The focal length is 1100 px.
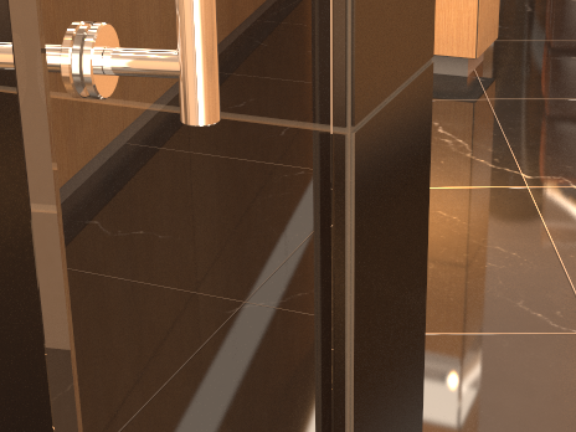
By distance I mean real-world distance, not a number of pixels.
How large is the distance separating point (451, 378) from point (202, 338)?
180 centimetres

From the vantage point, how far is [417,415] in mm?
2086

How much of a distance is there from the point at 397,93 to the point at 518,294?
1.50m

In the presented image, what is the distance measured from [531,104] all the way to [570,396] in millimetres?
2236

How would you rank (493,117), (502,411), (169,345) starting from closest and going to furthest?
(169,345)
(502,411)
(493,117)

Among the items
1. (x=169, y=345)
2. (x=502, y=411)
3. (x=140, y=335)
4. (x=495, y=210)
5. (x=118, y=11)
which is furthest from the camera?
(x=495, y=210)

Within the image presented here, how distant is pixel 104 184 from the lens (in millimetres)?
707

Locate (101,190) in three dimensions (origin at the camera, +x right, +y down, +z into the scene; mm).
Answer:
(-118, -16, 702)

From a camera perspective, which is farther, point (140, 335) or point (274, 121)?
point (274, 121)

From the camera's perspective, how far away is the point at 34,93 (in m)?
0.62

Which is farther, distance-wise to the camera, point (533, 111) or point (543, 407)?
point (533, 111)

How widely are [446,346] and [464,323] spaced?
5.3 inches

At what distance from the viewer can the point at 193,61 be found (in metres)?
0.65

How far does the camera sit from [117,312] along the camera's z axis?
0.75m

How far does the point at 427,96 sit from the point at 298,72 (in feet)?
2.02

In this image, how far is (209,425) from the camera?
1.00 metres

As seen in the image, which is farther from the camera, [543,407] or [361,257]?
[543,407]

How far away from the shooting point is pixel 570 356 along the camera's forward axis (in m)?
2.74

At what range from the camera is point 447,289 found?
3084mm

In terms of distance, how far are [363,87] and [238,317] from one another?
55 cm

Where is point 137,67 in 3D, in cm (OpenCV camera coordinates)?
(-9, -9, 66)

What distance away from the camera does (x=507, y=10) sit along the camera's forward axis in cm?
620

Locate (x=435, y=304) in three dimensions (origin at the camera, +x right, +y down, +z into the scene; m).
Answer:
(0.40, 0.24, 3.01)
